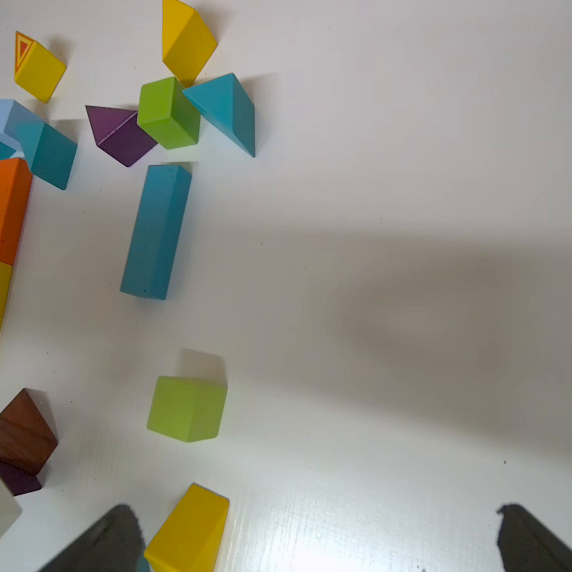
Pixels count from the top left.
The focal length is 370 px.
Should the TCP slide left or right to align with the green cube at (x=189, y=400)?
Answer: left
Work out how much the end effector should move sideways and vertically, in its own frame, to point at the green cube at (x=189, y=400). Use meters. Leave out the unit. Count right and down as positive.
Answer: -0.067, 0.041
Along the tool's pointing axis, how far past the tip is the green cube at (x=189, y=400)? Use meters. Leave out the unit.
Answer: 0.103
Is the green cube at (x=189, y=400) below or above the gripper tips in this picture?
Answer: above
